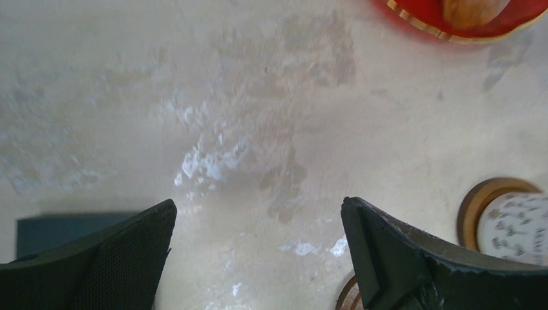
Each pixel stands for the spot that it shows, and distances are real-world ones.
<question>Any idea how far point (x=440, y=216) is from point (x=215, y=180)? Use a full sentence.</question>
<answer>The distance of point (x=440, y=216) from point (x=215, y=180) is about 0.233 metres.</answer>
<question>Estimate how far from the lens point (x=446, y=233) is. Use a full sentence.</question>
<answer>Point (x=446, y=233) lies at roughly 0.286 metres from the camera.</answer>
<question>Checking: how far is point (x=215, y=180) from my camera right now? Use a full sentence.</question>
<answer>Seen from the camera, point (x=215, y=180) lies at a depth of 0.264 metres.</answer>
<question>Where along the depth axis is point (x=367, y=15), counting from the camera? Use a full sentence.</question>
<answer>The distance from the camera to point (x=367, y=15) is 0.292 metres.</answer>
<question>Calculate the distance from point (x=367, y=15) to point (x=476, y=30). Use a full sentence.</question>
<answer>Point (x=367, y=15) and point (x=476, y=30) sit about 0.113 metres from each other.</answer>
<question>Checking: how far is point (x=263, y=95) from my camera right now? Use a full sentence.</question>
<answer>The depth of point (x=263, y=95) is 0.274 metres.</answer>
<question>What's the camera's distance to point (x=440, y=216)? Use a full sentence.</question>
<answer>The picture puts point (x=440, y=216) at a depth of 0.287 metres.</answer>
